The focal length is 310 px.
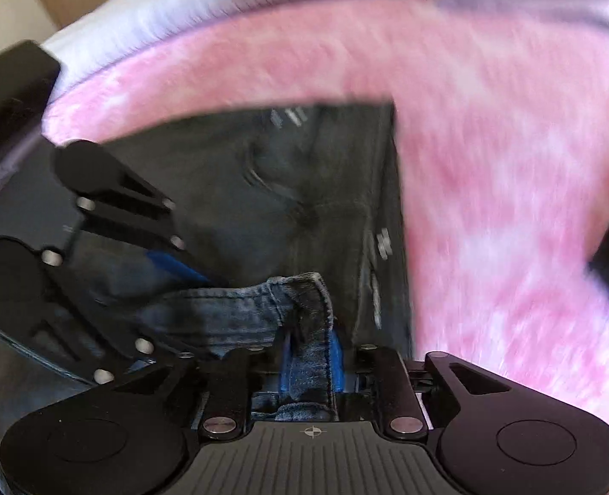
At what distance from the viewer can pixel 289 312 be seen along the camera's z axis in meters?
0.165

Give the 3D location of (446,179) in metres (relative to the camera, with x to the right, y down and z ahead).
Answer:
(0.101, -0.049, 0.208)

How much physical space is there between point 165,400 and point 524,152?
0.902ft

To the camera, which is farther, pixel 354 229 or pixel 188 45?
pixel 188 45

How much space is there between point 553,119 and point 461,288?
20.7 centimetres

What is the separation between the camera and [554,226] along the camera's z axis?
0.169m

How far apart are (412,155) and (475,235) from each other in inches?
3.14

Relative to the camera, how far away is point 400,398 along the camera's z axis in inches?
2.60

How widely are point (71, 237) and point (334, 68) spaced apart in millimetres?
300

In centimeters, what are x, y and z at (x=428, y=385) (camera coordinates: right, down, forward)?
(3.4, 3.8, 7.7)

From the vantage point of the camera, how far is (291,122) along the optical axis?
26.2cm

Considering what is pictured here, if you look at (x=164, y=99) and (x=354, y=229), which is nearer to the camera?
(x=354, y=229)

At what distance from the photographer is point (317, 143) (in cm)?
23.8

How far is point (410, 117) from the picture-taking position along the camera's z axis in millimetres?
245

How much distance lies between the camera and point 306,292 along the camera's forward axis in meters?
0.163

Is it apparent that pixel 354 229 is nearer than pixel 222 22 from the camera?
Yes

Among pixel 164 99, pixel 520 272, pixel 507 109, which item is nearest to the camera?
pixel 520 272

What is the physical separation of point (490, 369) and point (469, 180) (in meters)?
0.130

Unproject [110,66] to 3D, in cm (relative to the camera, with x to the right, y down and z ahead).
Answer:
(-41.8, -39.7, 51.2)

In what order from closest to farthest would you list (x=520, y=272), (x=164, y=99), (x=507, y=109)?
(x=520, y=272)
(x=507, y=109)
(x=164, y=99)

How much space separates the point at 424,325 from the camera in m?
0.163

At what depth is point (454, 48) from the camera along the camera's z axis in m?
0.288

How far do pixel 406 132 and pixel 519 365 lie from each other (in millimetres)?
190
